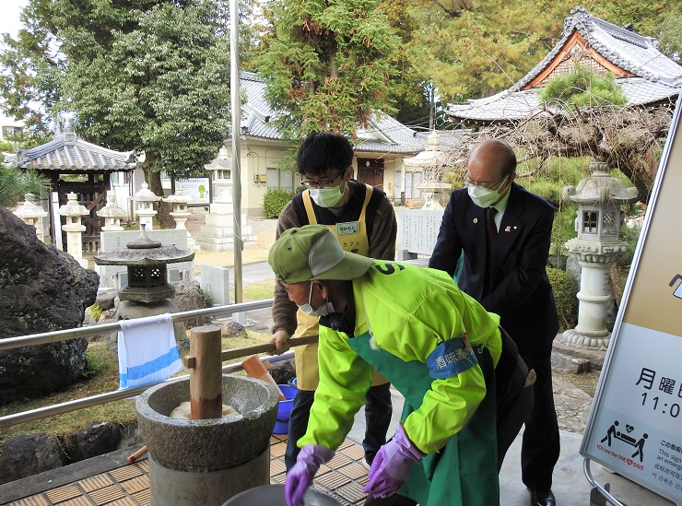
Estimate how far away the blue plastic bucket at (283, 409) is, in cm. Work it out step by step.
Edge pixels: (288, 384), (282, 434)
Physical size ≈ 35.8 cm
Size in pixels = sqrt((288 - 282)^2 + (434 - 384)^2) = 50 px
Focal length ≈ 540 px
Distance = focal length * physical size / size in pixels = 540 * 35.8 / 50 = 386.6 cm
